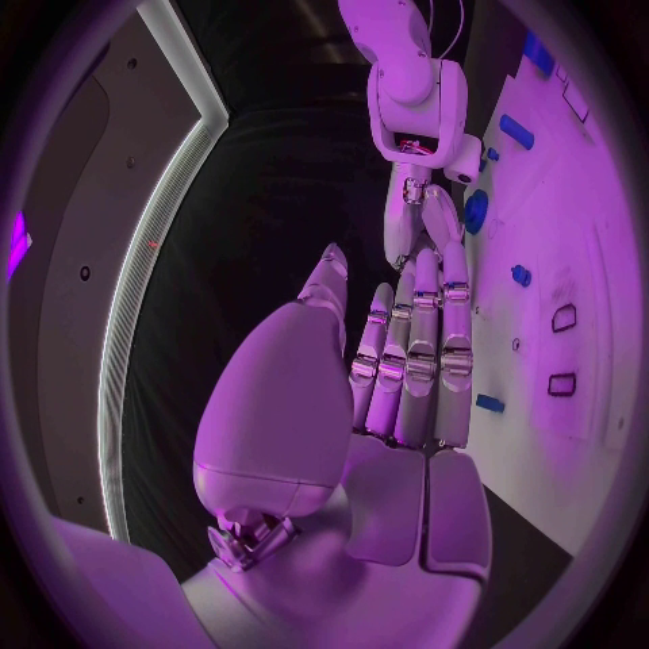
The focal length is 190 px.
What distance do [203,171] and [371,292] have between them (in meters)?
1.33

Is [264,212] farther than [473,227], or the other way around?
[264,212]

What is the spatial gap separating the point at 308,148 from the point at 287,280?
589 millimetres

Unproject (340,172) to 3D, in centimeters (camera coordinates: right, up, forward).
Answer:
(5.2, 53.6, 70.1)

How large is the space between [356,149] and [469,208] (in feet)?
2.35

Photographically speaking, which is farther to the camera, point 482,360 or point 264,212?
point 264,212

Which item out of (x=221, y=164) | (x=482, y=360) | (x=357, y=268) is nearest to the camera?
(x=482, y=360)

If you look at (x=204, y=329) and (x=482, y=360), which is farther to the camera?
(x=204, y=329)

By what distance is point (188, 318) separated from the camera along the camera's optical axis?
2.491 ft

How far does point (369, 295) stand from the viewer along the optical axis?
0.60 meters

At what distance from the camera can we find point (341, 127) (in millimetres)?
745

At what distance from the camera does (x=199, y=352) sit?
0.72 metres

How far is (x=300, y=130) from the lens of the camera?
798 mm

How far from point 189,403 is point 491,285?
1.06m

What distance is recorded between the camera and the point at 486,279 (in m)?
0.19

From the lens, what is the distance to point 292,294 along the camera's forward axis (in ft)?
2.17

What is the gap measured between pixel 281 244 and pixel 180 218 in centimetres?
86.5

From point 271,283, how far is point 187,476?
0.90 meters

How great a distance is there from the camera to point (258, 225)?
741mm

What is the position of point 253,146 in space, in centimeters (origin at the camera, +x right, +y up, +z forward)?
(-45.1, 86.3, 85.9)

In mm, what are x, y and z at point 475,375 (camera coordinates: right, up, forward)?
(180, -49, 179)

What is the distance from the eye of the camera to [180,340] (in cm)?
75.3

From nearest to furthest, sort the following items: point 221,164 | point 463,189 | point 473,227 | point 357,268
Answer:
point 473,227
point 463,189
point 357,268
point 221,164
